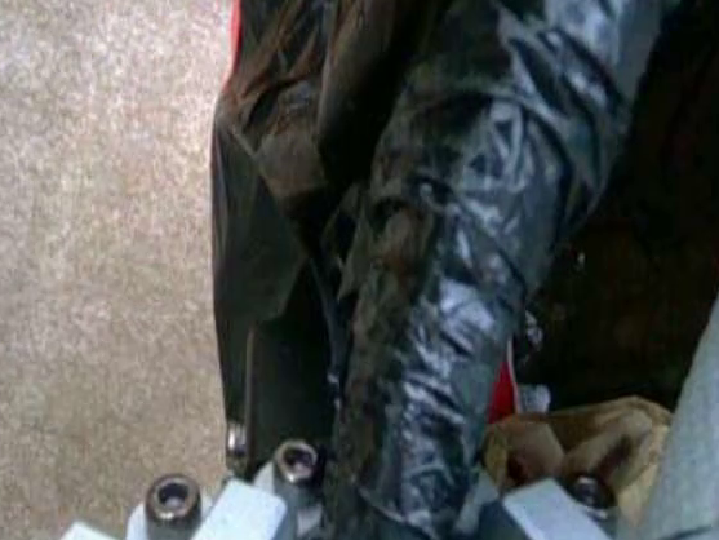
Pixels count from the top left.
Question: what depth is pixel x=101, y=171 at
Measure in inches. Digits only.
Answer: 18.1

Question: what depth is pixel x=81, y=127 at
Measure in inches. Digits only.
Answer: 18.3

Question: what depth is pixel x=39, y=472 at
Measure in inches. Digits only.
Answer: 13.5

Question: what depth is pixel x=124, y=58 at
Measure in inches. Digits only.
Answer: 20.4

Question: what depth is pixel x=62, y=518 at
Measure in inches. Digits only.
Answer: 13.4

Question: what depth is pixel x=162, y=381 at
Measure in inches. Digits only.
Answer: 16.6

